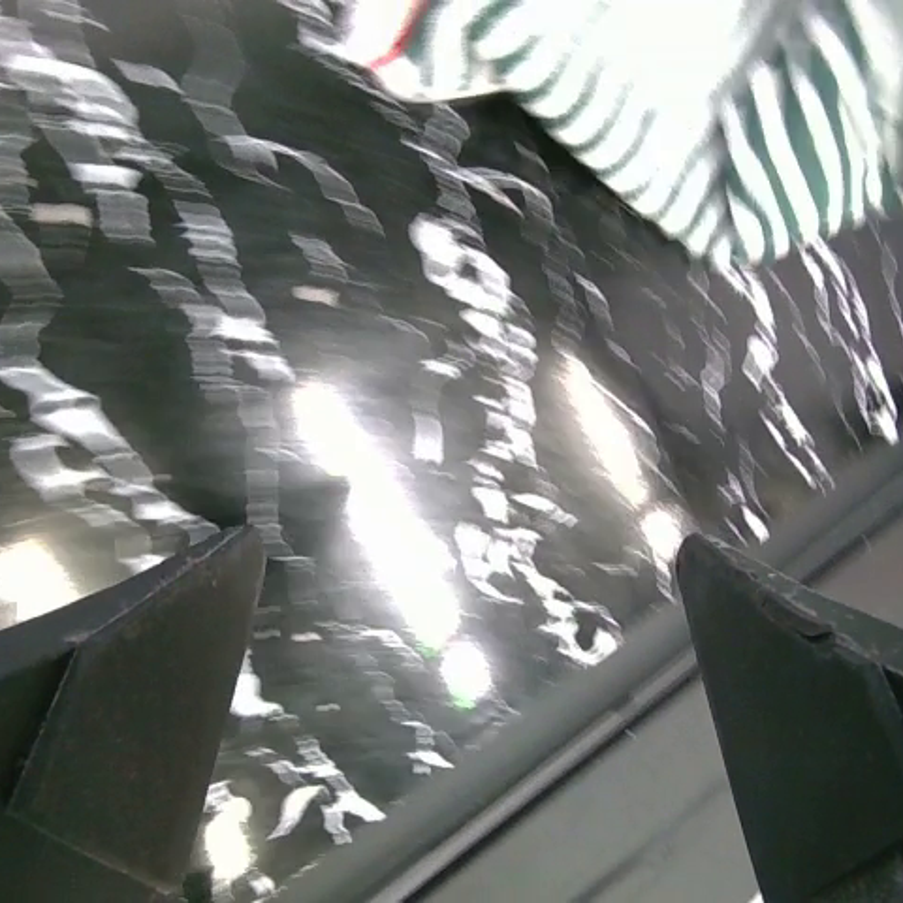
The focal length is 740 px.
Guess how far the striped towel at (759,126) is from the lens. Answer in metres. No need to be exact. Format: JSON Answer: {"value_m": 0.33}
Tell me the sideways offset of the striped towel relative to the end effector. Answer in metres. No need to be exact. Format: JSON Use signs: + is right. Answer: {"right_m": 0.13}
